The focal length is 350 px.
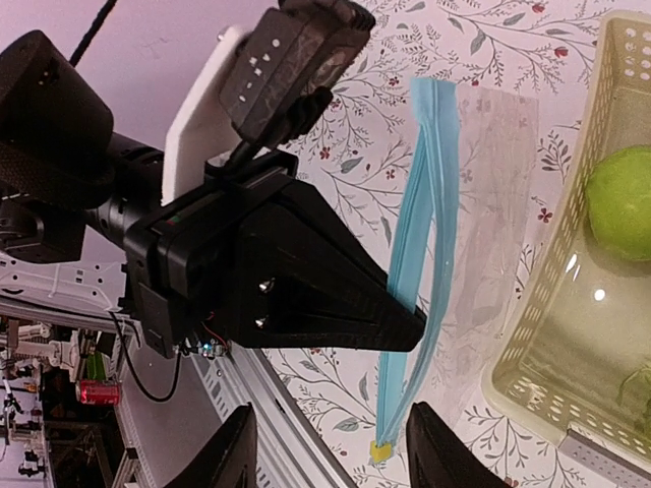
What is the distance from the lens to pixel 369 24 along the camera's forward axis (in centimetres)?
9.5

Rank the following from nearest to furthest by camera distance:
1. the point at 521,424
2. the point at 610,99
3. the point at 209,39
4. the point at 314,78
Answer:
the point at 314,78, the point at 521,424, the point at 610,99, the point at 209,39

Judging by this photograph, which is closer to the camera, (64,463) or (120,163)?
(120,163)

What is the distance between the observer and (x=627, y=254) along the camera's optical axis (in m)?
0.163

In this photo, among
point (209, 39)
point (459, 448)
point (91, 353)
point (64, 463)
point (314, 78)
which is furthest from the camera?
point (64, 463)

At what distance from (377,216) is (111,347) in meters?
0.823

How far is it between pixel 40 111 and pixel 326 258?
124mm

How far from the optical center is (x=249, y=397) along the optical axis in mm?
419

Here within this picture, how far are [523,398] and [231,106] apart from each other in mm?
216

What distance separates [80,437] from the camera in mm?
2482

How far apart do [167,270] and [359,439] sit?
28.8 centimetres

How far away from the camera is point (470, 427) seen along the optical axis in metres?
0.245

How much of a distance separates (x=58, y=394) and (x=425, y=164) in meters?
4.002

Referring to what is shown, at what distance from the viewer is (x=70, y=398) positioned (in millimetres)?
2645

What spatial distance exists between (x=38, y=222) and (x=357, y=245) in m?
0.177

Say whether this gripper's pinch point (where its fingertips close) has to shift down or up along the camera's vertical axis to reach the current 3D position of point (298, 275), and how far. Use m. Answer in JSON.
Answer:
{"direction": "up", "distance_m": 0.041}

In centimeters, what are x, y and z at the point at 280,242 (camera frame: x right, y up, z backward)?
(-1.6, 0.0, -11.9)

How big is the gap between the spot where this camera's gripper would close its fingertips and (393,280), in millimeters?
56

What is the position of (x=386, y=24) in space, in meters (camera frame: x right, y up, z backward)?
(0.083, 0.308, -0.422)

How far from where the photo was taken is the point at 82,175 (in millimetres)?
124

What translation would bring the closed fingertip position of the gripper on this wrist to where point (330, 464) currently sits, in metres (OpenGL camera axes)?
(0.002, -0.184, -0.225)

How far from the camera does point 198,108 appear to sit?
0.102 meters

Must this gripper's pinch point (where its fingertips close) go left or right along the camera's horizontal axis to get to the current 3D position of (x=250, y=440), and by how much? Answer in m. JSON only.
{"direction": "left", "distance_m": 0.023}

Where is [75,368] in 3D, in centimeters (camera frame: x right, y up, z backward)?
(-93.3, -46.9, -99.5)

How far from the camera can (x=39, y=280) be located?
31.4 centimetres

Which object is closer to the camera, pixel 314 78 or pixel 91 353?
pixel 314 78

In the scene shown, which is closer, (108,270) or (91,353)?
(108,270)
